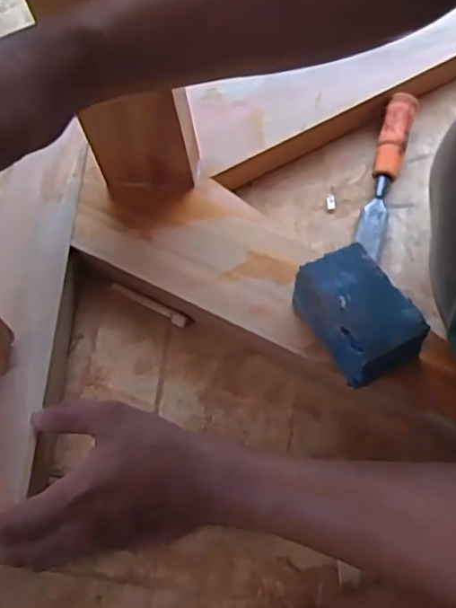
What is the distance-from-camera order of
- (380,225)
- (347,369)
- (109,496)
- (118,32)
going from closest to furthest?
(118,32) < (109,496) < (347,369) < (380,225)

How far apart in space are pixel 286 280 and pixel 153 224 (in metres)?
0.12

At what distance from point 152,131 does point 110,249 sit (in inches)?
3.85

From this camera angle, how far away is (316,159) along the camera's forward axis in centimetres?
56.4

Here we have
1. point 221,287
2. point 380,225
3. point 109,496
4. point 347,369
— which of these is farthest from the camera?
point 380,225

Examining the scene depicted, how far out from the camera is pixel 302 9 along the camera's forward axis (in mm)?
319

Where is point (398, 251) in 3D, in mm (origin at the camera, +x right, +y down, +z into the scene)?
(145, -45, 516)

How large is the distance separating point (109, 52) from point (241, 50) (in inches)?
2.80

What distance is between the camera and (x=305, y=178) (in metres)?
0.56

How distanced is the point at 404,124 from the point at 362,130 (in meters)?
0.04

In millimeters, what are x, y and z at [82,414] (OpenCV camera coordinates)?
(-97, 74, 416)

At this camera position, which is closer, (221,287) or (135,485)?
(135,485)

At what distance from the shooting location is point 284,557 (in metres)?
0.42

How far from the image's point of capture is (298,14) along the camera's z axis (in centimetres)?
32.1

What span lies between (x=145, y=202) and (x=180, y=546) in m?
0.27

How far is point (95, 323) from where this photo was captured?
507mm

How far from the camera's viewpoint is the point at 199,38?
0.32m

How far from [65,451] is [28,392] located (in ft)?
0.17

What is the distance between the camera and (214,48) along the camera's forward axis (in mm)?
325

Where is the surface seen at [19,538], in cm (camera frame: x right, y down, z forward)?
(-12.5, 14.1, 37.7)

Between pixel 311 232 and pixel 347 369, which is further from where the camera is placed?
pixel 311 232

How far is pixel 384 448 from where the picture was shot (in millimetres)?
446

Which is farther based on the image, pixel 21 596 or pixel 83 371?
pixel 83 371
